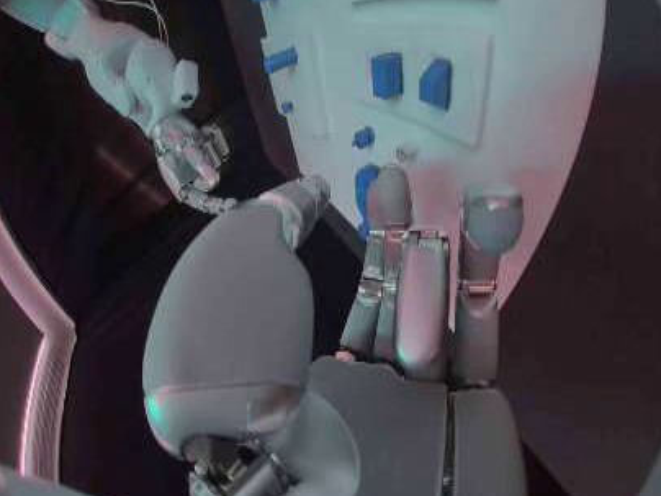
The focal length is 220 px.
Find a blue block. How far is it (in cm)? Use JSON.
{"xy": [436, 82], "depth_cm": 9.5}
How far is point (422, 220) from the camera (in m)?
0.181
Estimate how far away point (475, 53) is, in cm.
8.0
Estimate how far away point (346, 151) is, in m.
0.243
